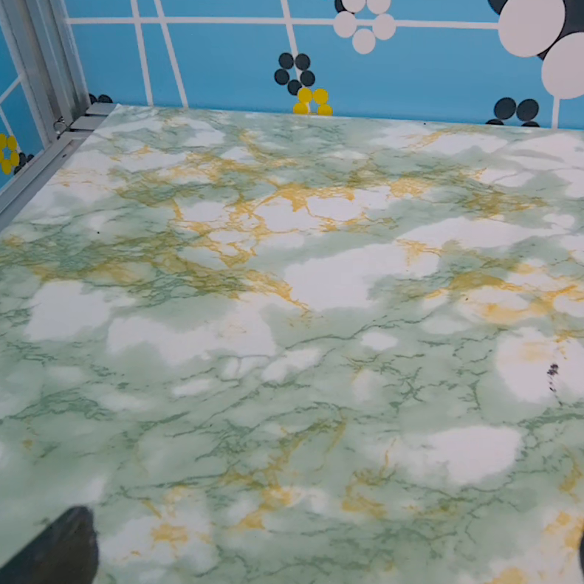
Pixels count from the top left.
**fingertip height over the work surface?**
Roughly 9.6 centimeters

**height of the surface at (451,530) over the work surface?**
Roughly 0.0 centimeters

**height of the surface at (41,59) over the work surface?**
Roughly 3.3 centimeters

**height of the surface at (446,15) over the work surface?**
Roughly 7.1 centimeters

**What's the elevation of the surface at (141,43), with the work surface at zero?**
Roughly 4.1 centimeters

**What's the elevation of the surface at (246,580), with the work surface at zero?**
Roughly 0.0 centimeters

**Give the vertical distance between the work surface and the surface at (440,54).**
Roughly 4.0 centimeters

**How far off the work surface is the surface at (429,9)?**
Roughly 7.5 centimeters

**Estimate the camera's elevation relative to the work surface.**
Roughly 19.4 centimeters

